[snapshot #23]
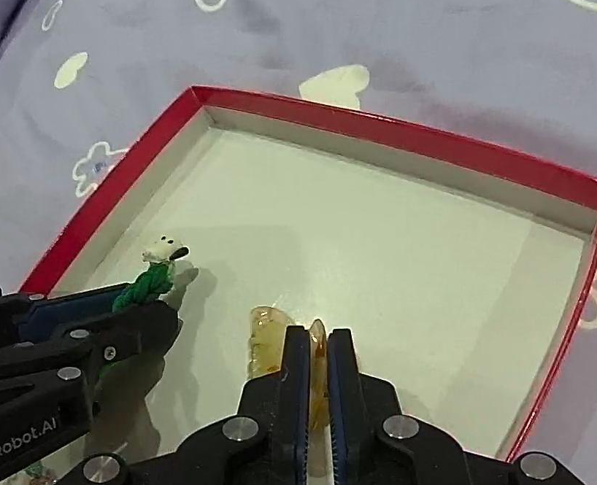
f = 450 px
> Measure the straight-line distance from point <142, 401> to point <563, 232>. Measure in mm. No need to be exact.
175 mm.
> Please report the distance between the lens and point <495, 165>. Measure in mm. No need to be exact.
145 mm.
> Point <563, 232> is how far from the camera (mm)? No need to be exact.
141 mm.
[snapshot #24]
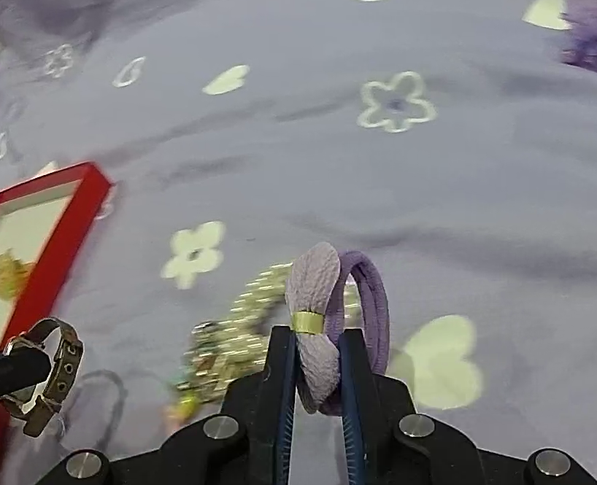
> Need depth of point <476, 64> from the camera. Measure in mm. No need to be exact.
240 mm.
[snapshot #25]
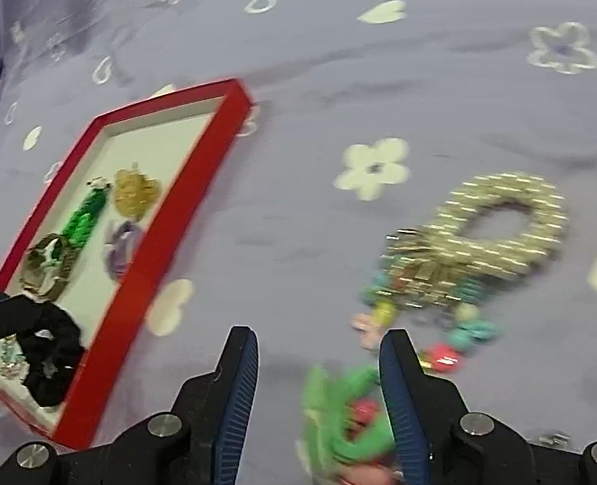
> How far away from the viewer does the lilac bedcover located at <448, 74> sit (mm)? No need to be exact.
254 mm.
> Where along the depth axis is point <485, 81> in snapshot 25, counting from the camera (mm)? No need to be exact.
239 mm.
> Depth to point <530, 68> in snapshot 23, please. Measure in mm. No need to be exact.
166 mm.
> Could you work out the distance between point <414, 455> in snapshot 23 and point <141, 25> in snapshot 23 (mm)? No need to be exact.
343 mm.
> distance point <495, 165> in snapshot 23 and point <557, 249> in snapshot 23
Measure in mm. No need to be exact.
37 mm.
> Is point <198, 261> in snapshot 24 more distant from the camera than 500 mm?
No.
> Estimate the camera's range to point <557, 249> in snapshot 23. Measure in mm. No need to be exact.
139 mm.
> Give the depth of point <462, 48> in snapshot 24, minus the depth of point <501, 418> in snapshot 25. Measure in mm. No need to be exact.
105 mm.
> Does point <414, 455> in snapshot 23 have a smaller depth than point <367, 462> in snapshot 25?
Yes.
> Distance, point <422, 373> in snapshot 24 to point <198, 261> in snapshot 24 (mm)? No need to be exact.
137 mm.
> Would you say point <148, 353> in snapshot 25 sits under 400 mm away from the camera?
Yes.
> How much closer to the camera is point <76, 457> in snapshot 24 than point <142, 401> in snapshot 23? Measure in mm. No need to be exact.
103 mm.
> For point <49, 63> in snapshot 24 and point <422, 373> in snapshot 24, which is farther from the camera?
Point <49, 63> in snapshot 24.
